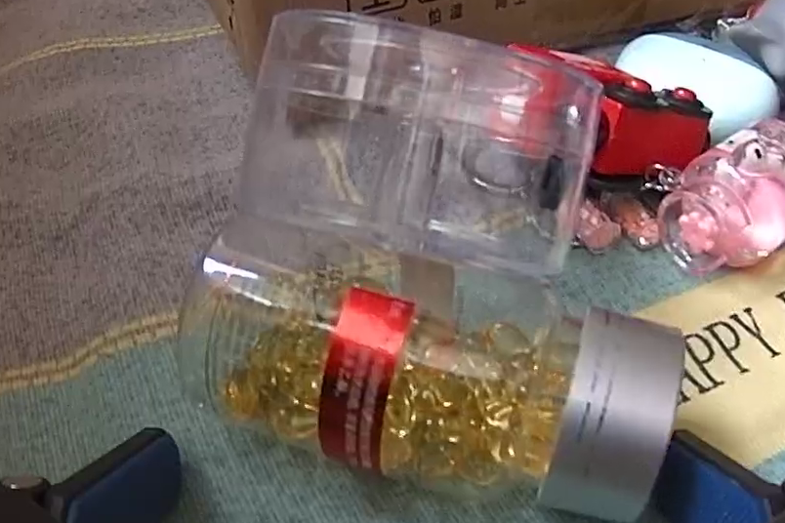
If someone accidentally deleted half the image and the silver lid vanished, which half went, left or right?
right

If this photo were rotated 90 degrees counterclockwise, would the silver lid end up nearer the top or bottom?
top

